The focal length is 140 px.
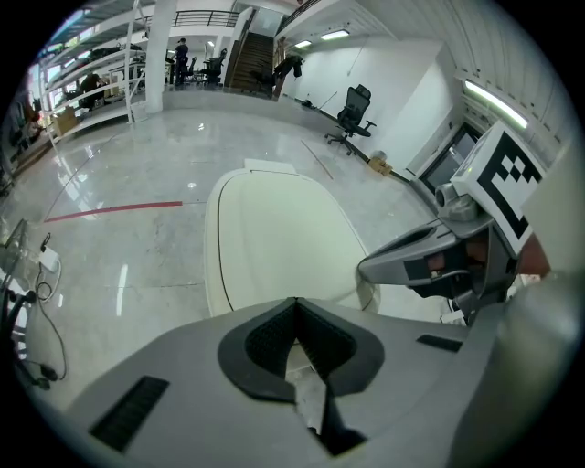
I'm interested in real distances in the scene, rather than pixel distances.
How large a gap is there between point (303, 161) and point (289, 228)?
1274mm

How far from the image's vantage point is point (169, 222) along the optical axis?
484 millimetres

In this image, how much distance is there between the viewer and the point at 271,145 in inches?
48.19

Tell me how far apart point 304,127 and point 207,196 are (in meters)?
2.51

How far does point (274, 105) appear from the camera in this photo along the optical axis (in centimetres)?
184.7

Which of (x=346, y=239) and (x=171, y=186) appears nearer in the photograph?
(x=346, y=239)

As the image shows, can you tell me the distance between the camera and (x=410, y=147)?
2.09 m

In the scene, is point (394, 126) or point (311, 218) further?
point (394, 126)

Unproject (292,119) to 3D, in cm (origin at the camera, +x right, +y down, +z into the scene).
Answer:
(-0.9, -209.4, 210.9)

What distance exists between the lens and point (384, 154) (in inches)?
81.54

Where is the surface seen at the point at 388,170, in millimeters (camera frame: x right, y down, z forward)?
(1832, -1205, 2204)

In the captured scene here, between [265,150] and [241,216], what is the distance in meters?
1.23

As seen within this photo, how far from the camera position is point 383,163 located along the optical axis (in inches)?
83.35

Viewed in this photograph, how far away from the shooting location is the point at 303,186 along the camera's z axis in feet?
0.74

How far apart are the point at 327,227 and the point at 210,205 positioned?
156 millimetres

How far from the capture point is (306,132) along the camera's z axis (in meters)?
2.03

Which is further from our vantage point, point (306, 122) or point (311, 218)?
point (306, 122)
